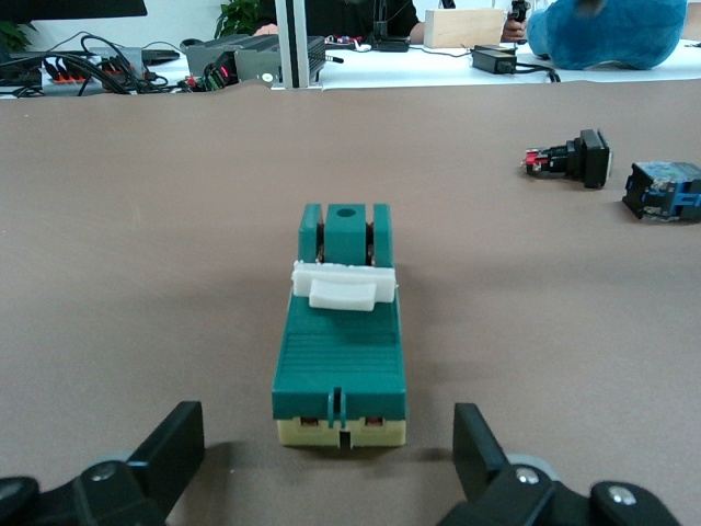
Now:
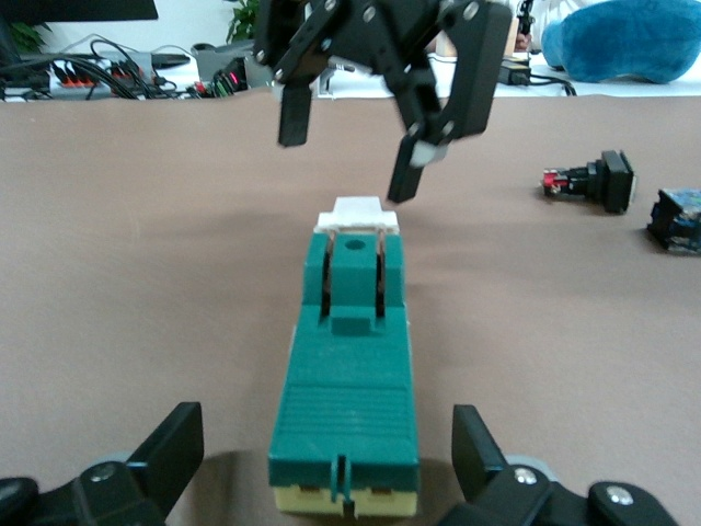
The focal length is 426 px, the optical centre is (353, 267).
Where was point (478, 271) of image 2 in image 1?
[463, 242]
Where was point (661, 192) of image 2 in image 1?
[634, 165]
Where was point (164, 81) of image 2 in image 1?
[155, 76]
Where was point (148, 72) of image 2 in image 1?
[139, 68]
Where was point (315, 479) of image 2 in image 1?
[314, 409]
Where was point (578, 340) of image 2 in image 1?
[555, 298]
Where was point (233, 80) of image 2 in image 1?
[224, 74]
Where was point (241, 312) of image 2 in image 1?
[241, 283]
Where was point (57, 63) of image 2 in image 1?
[48, 59]
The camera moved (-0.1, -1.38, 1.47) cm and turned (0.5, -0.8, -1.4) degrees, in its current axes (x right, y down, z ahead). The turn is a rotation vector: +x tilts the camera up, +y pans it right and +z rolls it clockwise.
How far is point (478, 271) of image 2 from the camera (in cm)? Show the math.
Same point in image 1: (463, 242)
Lens distortion: small
Without the rotation = (463, 242) rotated by (-0.5, 0.8, 1.4) degrees = (470, 248)
Disparity in y = 248 − 271 = -23 px
Pixels from centre = 248 − 267 = -19 px
Depth = (focal length × move down − pixels from centre × move ahead) / disparity = (426 × (-1.38) − (-19) × 1.47) / (-23) = (-587.88 − (-27.93)) / (-23) = -559.95 / (-23) = 24.3 cm
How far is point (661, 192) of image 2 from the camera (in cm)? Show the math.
Same point in image 1: (634, 165)
Lens distortion: small
Without the rotation = (634, 165) rotated by (-0.5, 0.8, 1.4) degrees = (644, 175)
Disparity in x = 644 − 661 = -17 px
Pixels from centre = 644 − 353 = 291 px
Depth = (focal length × move right − pixels from centre × move ahead) / disparity = (426 × (-0.1) − 291 × 1.47) / (-17) = (-42.6 − 427.77) / (-17) = -470.37 / (-17) = 27.7 cm
